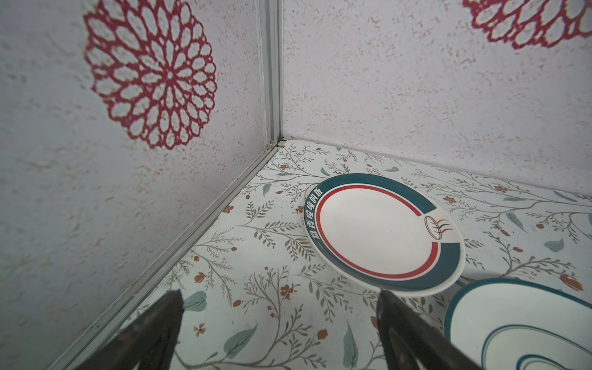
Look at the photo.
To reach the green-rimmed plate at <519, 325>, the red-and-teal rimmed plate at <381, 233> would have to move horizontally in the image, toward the right.
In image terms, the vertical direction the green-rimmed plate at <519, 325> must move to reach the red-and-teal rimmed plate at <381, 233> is up.
